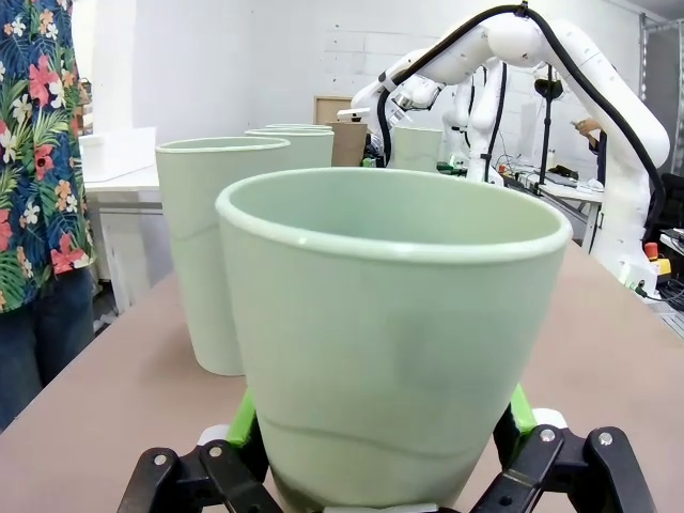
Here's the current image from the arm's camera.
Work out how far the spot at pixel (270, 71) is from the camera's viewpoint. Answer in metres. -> The range from the camera to the spot at pixel (270, 71) is 3.073 m.
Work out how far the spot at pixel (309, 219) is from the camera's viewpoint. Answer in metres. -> The range from the camera to the spot at pixel (309, 219) is 0.121 m.
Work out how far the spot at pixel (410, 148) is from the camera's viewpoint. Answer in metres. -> The range from the camera to the spot at pixel (410, 148) is 0.647 m.
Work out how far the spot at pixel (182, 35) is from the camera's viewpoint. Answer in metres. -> The range from the camera to the spot at pixel (182, 35) is 1.815 m.
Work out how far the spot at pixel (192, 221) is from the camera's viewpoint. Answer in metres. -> The range from the camera to the spot at pixel (192, 221) is 0.216 m.
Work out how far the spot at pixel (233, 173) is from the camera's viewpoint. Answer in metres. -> The range from the camera to the spot at pixel (233, 173) is 0.207 m.
